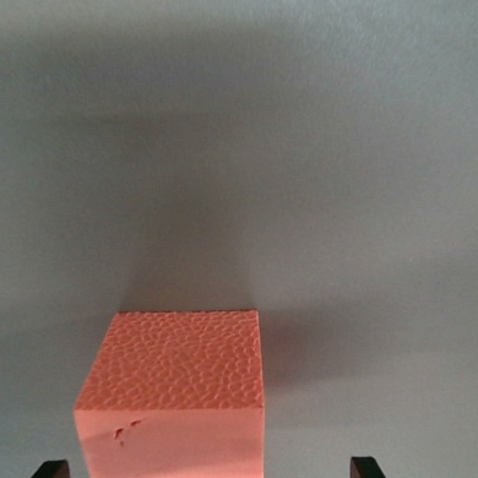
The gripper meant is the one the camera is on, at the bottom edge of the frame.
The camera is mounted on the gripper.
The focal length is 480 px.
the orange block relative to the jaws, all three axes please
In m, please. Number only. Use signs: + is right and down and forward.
[-0.013, -0.024, -0.008]
